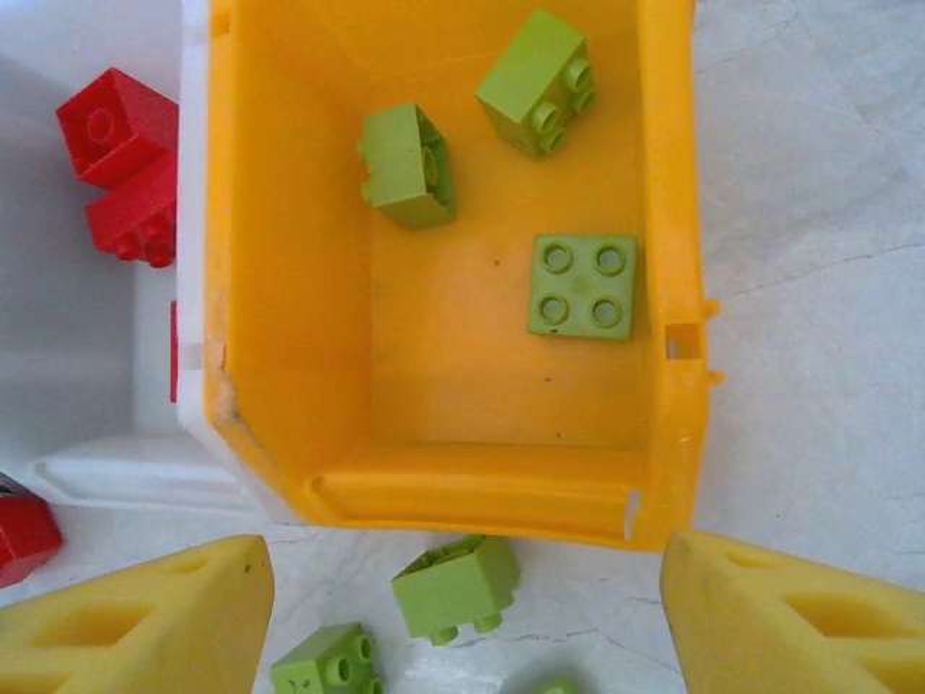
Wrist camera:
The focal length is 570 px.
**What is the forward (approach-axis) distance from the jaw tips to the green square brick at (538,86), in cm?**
11.9 centimeters from the fingertips.

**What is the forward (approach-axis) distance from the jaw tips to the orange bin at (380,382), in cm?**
11.8 centimeters from the fingertips.

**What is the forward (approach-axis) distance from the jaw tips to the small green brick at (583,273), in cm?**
9.9 centimeters from the fingertips.

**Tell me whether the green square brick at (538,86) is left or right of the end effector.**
Confirmed: right.

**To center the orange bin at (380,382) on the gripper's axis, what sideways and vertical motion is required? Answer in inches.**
Aligning the claw with the orange bin at (380,382) in the gripper's own frame takes 1.2 inches left and 1.3 inches down.

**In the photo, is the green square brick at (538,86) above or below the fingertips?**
The green square brick at (538,86) appears above the fingertips in the photo.

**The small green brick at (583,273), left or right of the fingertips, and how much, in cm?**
Approximately 3.7 centimeters right.

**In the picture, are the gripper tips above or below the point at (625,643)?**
The gripper tips appear above the point at (625,643) in the picture.

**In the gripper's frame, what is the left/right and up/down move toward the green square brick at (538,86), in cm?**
The alignment correction needed for the green square brick at (538,86) in the gripper frame is 2.3 centimeters right and 6.8 centimeters up.

